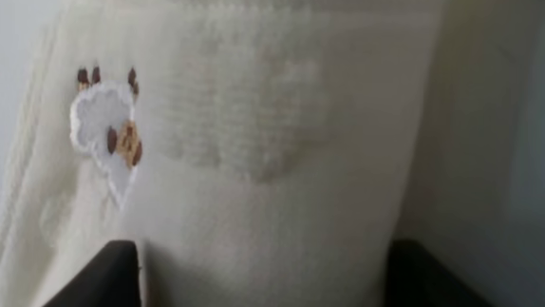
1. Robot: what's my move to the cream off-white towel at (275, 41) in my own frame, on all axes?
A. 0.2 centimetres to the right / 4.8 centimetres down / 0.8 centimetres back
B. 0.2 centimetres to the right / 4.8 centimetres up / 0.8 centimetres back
B.
